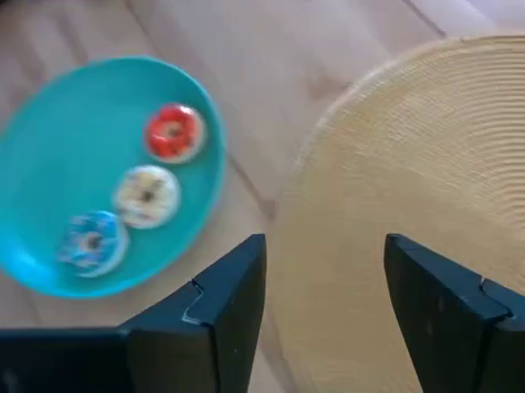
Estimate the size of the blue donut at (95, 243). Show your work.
Actual span: about 4.8 cm
Edges: (84, 276), (105, 211)
Apparent span = sqrt((105 - 84)^2 + (276 - 211)^2) = 68 px
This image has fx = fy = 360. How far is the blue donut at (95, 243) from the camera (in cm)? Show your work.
Distance = focal length * actual span / apparent span = 360 * 4.8 / 68 = 25.4 cm
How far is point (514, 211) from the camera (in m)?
0.25
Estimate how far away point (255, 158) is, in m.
0.29
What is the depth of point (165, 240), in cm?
26.9
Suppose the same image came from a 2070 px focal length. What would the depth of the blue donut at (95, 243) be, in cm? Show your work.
Distance = focal length * actual span / apparent span = 2070 * 4.8 / 68 = 146.1 cm
